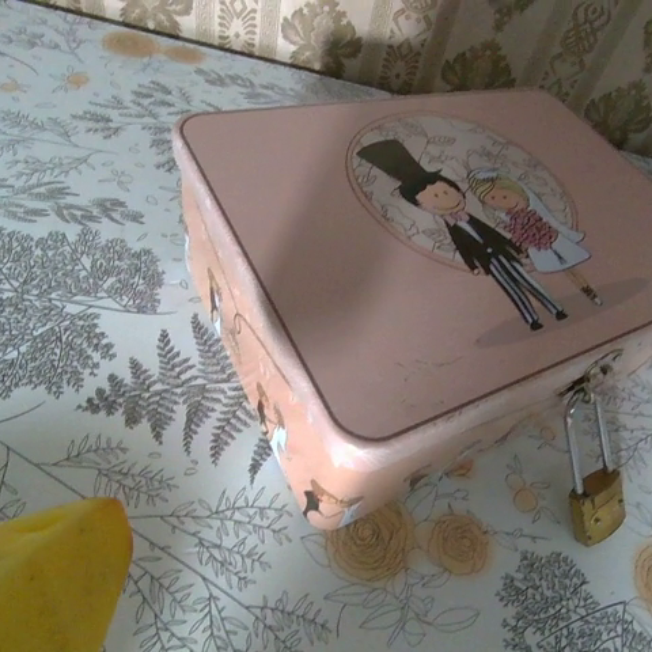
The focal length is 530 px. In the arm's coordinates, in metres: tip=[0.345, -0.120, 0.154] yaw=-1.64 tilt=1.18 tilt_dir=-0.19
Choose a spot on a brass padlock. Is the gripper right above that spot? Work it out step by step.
Brass padlock: pixel (596, 496)
Going straight down, the gripper lands: below the image
Gap right in the image: about 0.126 m
Gap up in the image: about 0.062 m
Image right, in the arm's axes = (cos(yaw), sin(yaw)) = (cos(-1.64), sin(-1.64)) = (-0.069, -0.998)
Image up, in the arm's axes = (-sin(yaw), cos(yaw)) = (0.998, -0.069)
Move = gap right * image right + gap up * image up = 0.126 * (-0.069, -0.998) + 0.062 * (0.998, -0.069) = (0.053, -0.130) m
Target = tip + move = (0.345, -0.120) + (0.053, -0.130) = (0.398, -0.250) m
Distance to move = sqrt(0.053^2 + (-0.130)^2) = 0.140 m
Lined up (within 0.02 m)? 0.140 >= 0.02, so no
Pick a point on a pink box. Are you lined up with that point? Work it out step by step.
Pink box: pixel (414, 265)
Going straight down, the gripper lands: below the image
Gap right in the image: about 0.024 m
Gap up in the image: about 0.122 m
Image right, in the arm's axes = (cos(yaw), sin(yaw)) = (cos(-1.64), sin(-1.64)) = (-0.069, -0.998)
Image up, in the arm's axes = (-sin(yaw), cos(yaw)) = (0.998, -0.069)
Move = gap right * image right + gap up * image up = 0.024 * (-0.069, -0.998) + 0.122 * (0.998, -0.069) = (0.120, -0.032) m
Target = tip + move = (0.345, -0.120) + (0.120, -0.032) = (0.465, -0.152) m
Distance to move = sqrt(0.120^2 + (-0.032)^2) = 0.124 m
Lined up (within 0.02 m)? 0.124 >= 0.02, so no
